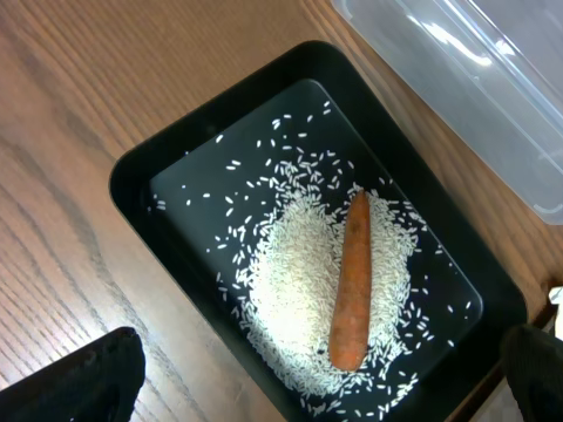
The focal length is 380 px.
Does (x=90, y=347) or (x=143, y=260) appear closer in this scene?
(x=90, y=347)

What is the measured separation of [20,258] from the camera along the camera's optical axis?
269 millimetres

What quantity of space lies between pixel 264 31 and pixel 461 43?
0.155 metres

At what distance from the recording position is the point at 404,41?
28.3 centimetres

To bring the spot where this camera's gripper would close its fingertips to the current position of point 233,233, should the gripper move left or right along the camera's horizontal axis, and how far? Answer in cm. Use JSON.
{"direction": "left", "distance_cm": 4.3}

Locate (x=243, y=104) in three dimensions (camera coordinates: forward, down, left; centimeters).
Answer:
(28.2, -7.7, 2.7)

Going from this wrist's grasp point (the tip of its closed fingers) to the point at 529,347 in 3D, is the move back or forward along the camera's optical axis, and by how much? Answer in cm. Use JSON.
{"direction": "back", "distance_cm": 1.9}

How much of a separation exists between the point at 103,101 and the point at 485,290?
1.075 feet

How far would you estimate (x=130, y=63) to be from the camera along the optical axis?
0.964ft

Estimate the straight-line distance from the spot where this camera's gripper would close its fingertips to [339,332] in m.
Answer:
0.177

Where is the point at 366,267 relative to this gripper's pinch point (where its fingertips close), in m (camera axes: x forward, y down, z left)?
(0.178, 0.007, -0.053)

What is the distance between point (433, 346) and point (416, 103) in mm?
204

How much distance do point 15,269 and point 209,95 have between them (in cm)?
17.7

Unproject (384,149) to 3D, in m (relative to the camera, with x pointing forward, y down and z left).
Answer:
(0.296, -0.049, -0.082)

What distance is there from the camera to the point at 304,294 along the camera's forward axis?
284 millimetres

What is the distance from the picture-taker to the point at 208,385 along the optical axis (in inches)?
10.73

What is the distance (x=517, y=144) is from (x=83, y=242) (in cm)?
32.1

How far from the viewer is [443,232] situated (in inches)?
11.71

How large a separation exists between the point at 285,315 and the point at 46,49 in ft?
0.842

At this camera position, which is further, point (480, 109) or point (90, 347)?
point (480, 109)

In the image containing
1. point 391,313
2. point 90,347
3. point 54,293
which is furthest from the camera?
point 391,313

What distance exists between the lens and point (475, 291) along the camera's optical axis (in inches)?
11.91

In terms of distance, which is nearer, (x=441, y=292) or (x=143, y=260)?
(x=143, y=260)

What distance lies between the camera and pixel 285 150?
29.6 centimetres

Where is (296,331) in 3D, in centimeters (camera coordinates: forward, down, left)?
(28.1, 8.8, -1.1)

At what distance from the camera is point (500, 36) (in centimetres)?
34.4

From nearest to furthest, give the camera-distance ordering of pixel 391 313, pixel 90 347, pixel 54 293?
pixel 90 347 → pixel 54 293 → pixel 391 313
